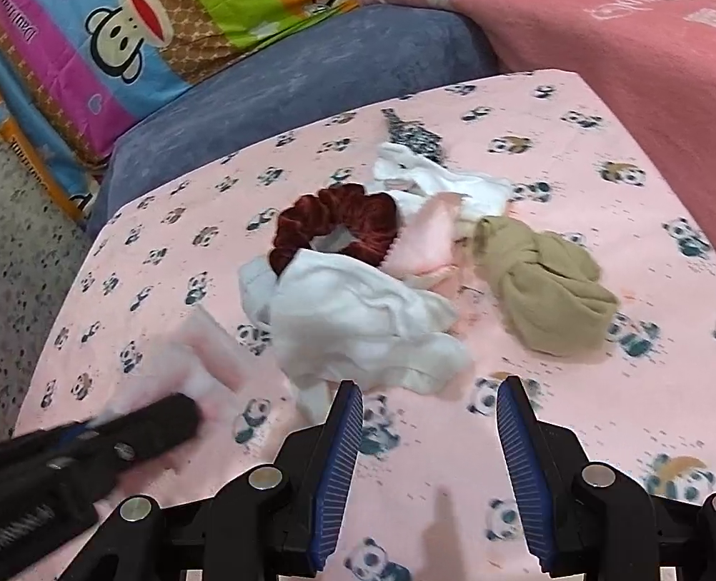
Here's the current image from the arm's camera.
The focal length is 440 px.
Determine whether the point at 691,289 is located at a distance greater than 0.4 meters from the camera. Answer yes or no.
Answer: no
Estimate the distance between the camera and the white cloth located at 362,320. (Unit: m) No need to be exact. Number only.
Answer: 0.21
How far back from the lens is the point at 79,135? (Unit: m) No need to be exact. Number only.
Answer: 0.79
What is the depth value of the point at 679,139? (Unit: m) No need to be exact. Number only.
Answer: 0.37
